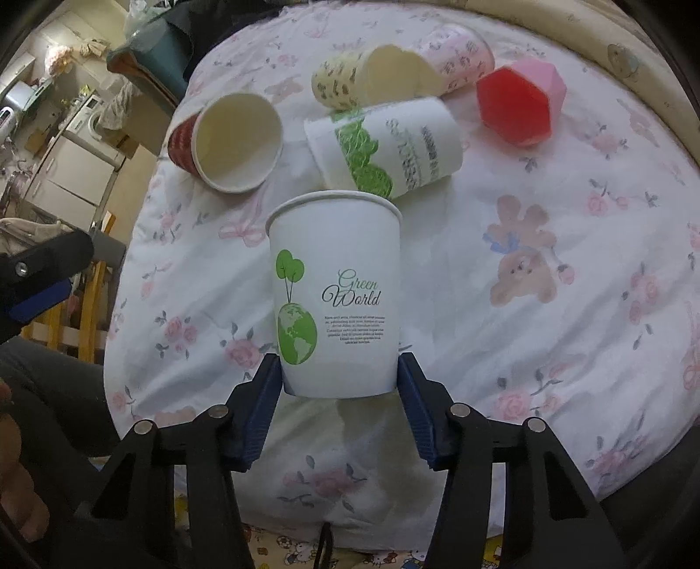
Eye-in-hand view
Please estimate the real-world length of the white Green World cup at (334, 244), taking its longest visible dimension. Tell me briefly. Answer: It comes to about 81 mm.
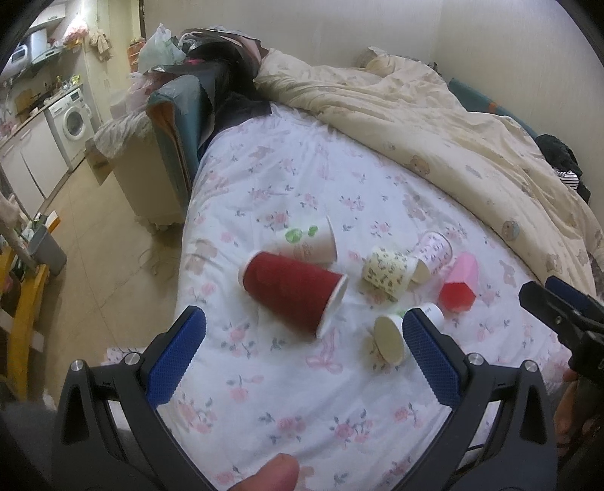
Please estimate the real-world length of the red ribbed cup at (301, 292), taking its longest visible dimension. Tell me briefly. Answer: It comes to about 136 mm.
